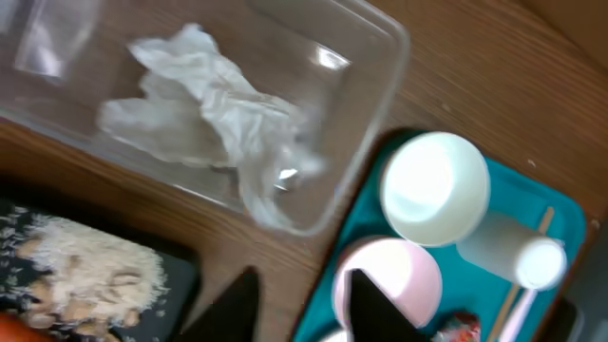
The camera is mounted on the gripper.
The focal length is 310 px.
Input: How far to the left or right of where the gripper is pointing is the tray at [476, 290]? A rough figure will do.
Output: Estimate: 225 millimetres right.
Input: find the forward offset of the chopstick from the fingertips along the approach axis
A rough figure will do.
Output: I'd say 263 millimetres.
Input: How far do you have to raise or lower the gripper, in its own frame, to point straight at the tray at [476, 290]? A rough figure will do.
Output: It's 244 millimetres down in the gripper's frame.
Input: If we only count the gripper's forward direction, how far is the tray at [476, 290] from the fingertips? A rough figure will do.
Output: Still 222 millimetres.
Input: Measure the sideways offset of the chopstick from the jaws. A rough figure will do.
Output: Just about 317 millimetres right.
